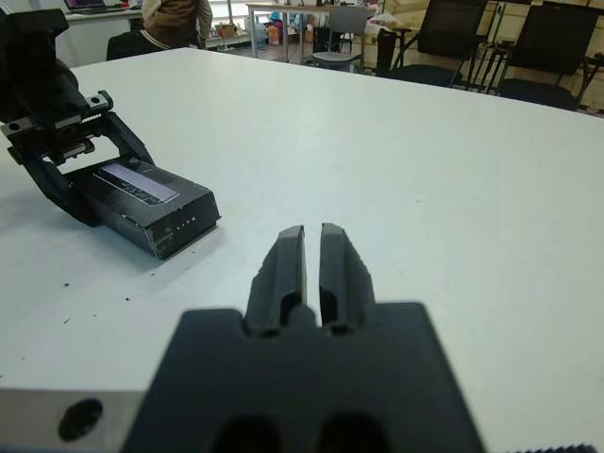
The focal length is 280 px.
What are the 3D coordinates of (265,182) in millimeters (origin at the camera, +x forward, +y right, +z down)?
(275, -45, -59)

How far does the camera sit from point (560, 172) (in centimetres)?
31.9

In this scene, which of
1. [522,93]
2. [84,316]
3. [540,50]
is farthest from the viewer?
[540,50]

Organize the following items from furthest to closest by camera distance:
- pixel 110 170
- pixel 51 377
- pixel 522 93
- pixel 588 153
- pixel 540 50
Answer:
pixel 540 50 > pixel 522 93 > pixel 588 153 > pixel 110 170 > pixel 51 377

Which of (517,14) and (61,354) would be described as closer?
(61,354)

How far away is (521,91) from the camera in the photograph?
6.096 ft

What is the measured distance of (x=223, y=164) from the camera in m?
0.301

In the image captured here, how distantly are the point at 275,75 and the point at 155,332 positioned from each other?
0.659 m

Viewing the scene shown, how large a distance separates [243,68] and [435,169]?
24.26 inches

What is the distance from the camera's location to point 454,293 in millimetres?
177

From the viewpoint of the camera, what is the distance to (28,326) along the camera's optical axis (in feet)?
0.490

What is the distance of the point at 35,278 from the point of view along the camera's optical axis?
17.4 cm

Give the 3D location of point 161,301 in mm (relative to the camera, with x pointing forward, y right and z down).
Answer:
(165, -89, 35)

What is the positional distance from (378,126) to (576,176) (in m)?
0.244

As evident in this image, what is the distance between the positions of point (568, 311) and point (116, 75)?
85.1 cm

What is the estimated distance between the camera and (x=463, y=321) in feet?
0.530

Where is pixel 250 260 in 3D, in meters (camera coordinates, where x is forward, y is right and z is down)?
(0.194, -0.042, 0.012)

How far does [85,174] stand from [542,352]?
33.9 centimetres

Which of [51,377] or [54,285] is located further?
[54,285]

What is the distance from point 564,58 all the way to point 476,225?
2915 mm

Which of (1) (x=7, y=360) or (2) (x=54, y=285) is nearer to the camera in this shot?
(1) (x=7, y=360)

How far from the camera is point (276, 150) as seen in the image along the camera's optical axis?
0.334 metres

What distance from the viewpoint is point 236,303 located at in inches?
6.54
